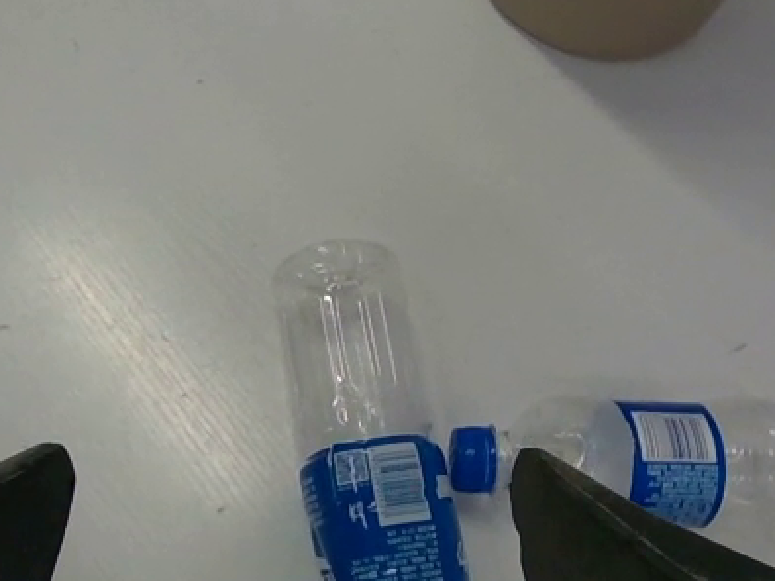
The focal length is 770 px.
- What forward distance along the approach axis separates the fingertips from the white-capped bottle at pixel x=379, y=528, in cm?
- about 6.6 centimetres
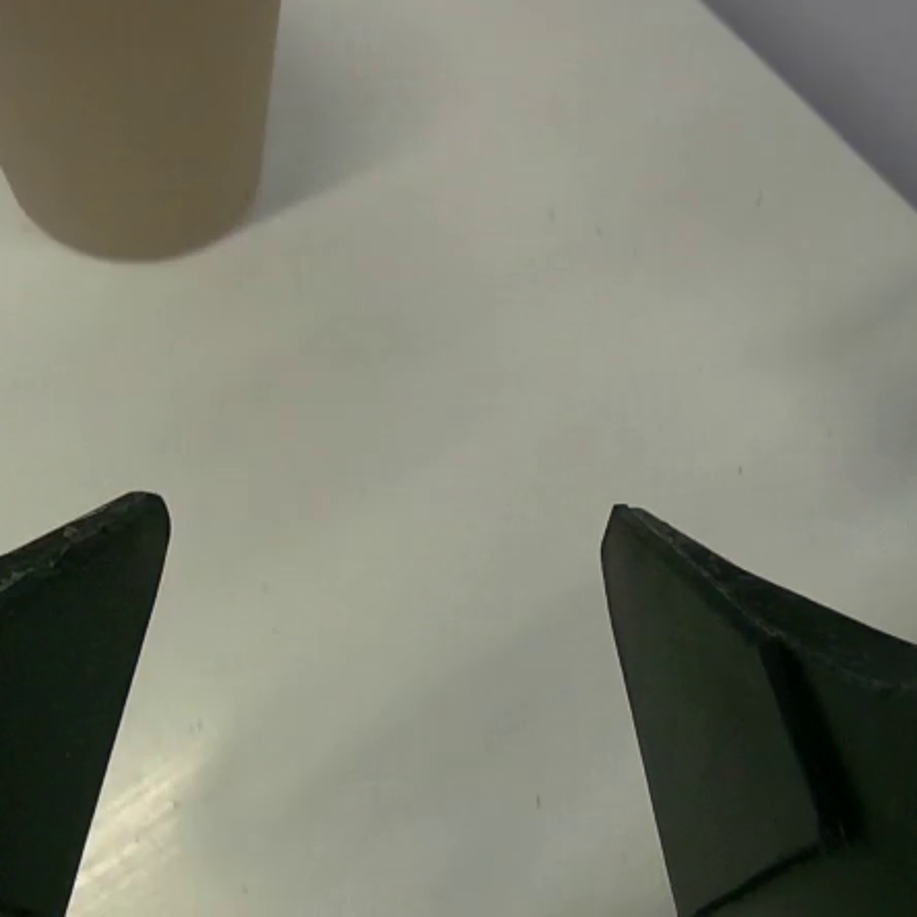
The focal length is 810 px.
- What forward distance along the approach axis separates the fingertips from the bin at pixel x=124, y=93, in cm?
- about 26.7 centimetres
